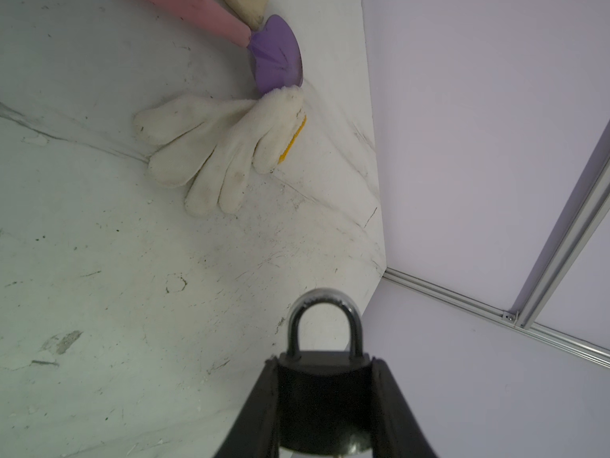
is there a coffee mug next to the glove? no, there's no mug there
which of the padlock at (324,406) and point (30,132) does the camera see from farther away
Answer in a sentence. Given the padlock at (324,406) and point (30,132), the farther one from the lens is point (30,132).
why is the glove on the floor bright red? the glove is actually white, not red.
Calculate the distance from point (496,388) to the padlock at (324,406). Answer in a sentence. The vector from point (496,388) to the padlock at (324,406) has a length of 781 millimeters.
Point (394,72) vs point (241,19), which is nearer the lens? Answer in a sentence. Of the two, point (394,72) and point (241,19), the one nearest the camera is point (241,19).
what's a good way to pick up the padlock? grip it firmly by the body
